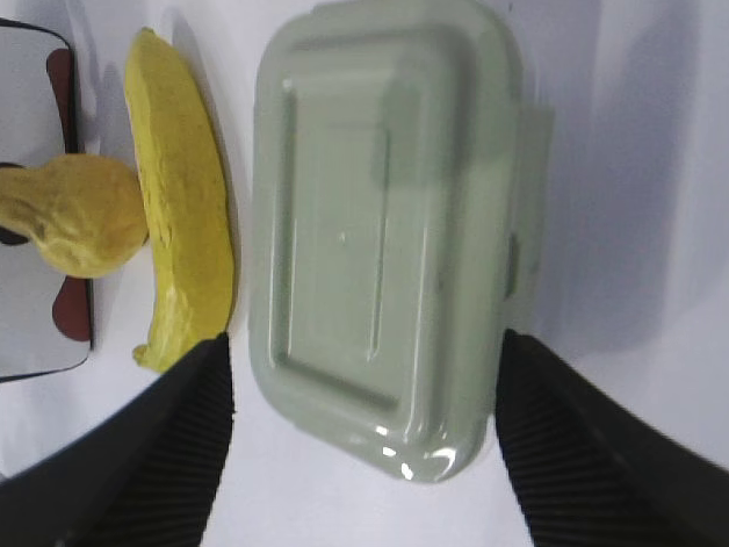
Prompt: quick check: the point at [305, 458] or the point at [51, 84] closer to cam?
Response: the point at [305, 458]

Prompt: How far does the point at [225, 438] lie from the point of view of this shot? I need it in cm. Roughly is fine.
Response: 12 centimetres

Prompt: How much distance separates the camera from the point at [17, 405]? I need it in cm. Roughly is fine.
Response: 56 centimetres

Prompt: How far from the point at [271, 335] is the point at [320, 240]? I need it in cm. Roughly is fine.
Response: 5 centimetres

Prompt: What is the distance between the camera and the point at [271, 335]? I need it in cm. Roughly is fine.
Response: 21 centimetres

Prompt: Based on this photo, what's the distance between the point at [312, 127] and the point at [17, 405]? I need it in cm. Roughly is fine.
Response: 52 centimetres

Prompt: The point at [51, 84] from the point at [225, 438], distance? I need it in cm. Roughly is fine.
Response: 38 centimetres

Prompt: Depth estimate for the point at [320, 240], please. I need it in cm. Roughly is fine.
Response: 19 centimetres

